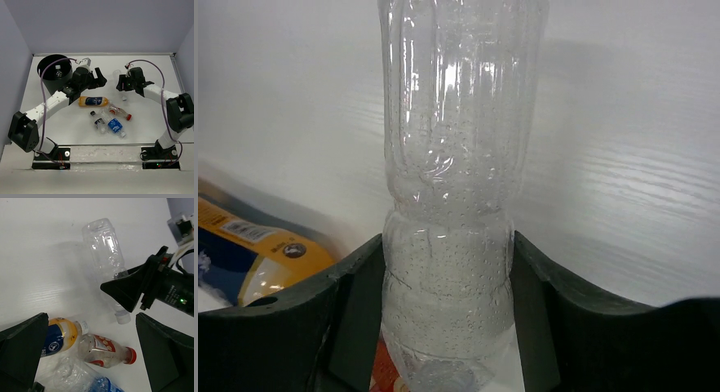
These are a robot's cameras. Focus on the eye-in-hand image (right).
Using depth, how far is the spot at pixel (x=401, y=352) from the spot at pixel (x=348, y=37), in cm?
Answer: ~21.0 cm
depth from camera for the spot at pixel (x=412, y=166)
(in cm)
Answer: Estimated at 13.0 cm.
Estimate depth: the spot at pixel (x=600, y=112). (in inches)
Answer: 7.2 in.
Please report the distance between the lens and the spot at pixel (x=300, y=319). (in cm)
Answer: Somewhere near 6.5 cm.
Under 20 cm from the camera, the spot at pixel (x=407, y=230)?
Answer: Yes
